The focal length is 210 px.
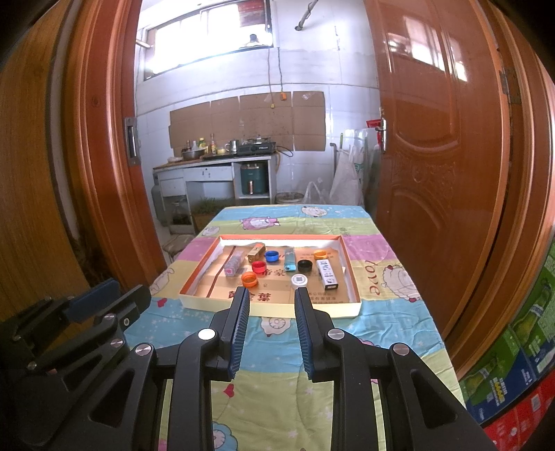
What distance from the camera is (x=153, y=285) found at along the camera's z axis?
392 mm

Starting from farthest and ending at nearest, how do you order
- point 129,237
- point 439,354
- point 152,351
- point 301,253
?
point 301,253
point 129,237
point 439,354
point 152,351

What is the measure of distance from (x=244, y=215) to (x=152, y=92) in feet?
8.446

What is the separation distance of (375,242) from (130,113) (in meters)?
0.648

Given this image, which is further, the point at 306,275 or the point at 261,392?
the point at 306,275

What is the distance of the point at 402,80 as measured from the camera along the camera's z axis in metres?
0.603

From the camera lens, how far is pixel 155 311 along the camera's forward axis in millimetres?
331

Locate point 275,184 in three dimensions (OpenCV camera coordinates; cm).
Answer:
(1.5, -51.4, 203.5)

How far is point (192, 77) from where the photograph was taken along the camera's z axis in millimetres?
1836

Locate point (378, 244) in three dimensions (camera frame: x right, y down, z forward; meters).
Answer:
(0.270, 0.019, 0.507)

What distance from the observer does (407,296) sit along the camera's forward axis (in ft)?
1.084

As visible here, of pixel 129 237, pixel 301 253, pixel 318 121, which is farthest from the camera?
pixel 318 121

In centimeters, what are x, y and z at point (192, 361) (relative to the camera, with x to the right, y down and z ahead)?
(-2.8, 4.3, 6.2)

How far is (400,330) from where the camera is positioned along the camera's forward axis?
267 mm

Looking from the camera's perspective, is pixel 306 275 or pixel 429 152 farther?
pixel 429 152

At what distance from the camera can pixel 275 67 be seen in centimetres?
173.1

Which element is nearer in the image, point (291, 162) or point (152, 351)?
point (152, 351)

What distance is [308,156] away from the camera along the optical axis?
210.7 centimetres

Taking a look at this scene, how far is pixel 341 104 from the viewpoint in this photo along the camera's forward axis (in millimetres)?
1837

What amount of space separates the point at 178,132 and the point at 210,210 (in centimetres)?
108.3

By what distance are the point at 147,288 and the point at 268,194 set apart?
1864 millimetres

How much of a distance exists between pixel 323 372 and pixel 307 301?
4.2 centimetres

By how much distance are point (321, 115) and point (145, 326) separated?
226.8 centimetres
